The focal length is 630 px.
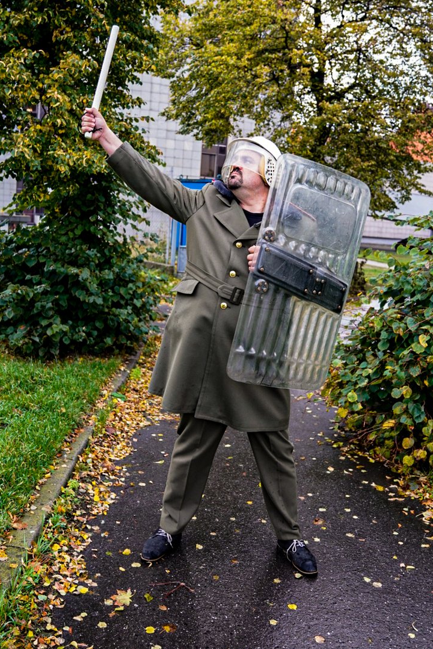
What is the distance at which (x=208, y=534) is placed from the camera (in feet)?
12.3

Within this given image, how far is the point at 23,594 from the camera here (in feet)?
9.53

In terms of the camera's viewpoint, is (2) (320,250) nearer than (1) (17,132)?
Yes

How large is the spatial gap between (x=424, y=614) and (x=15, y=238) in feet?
17.3

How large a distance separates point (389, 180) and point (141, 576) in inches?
611

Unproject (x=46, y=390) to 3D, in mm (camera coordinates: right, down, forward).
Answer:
(-1393, 537, 5180)

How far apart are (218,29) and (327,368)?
53.8ft

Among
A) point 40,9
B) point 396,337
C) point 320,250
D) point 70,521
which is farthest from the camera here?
point 40,9

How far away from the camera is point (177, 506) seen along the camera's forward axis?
341cm

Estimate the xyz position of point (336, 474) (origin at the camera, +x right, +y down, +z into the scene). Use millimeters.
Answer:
(918, 1141, 4850)

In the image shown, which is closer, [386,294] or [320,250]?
[320,250]

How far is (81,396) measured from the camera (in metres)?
5.29

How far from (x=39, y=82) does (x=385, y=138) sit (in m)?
11.8

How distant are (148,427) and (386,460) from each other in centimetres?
206

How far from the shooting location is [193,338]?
3.18 metres

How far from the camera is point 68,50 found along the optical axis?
597 cm

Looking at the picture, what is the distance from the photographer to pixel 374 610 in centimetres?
314

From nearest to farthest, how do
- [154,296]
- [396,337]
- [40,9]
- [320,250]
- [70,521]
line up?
[320,250] < [70,521] < [396,337] < [40,9] < [154,296]

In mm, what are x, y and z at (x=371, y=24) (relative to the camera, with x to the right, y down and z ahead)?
(3976, -7666, 15877)

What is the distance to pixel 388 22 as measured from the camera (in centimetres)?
1575

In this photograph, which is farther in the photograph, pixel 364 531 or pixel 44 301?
pixel 44 301

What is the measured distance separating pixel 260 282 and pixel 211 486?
2.05 m

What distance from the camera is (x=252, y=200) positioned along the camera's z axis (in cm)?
319
